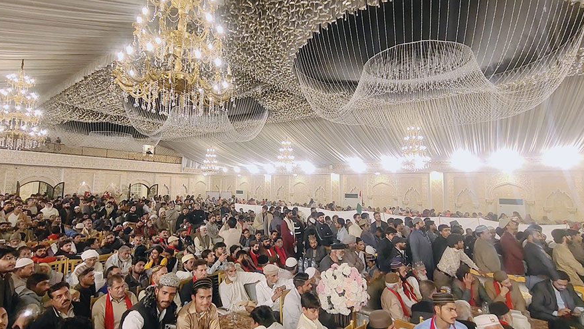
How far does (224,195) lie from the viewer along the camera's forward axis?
19487mm

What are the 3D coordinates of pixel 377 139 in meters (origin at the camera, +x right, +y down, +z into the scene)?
(3.00, -0.88, 10.07)

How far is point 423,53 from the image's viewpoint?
205 inches

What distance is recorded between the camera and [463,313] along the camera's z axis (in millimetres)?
2755

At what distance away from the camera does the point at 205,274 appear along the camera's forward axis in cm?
311

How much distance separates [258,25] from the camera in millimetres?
3987

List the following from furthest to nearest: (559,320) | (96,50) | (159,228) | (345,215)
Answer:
(345,215) → (159,228) → (96,50) → (559,320)

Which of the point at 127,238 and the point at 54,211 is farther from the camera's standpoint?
the point at 54,211

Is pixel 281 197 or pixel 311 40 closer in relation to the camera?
pixel 311 40

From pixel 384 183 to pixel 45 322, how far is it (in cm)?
1301

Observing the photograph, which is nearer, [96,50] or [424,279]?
[424,279]

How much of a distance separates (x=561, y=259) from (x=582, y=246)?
39cm

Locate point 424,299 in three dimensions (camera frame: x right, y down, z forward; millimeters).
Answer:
(1393, 1425, 3091)

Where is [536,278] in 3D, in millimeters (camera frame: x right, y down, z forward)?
(3445, 1600, 4189)

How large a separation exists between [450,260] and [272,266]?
9.23 feet

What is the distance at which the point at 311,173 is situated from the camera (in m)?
15.4

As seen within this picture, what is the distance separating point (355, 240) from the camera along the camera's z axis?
515cm

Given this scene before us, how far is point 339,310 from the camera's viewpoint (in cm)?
251

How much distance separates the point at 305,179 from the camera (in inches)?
626

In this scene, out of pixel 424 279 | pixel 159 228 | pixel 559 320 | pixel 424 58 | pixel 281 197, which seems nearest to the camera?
pixel 559 320

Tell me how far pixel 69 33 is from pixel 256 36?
257 centimetres

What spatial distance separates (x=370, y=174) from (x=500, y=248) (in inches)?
346

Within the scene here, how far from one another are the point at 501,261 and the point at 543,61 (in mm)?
3502
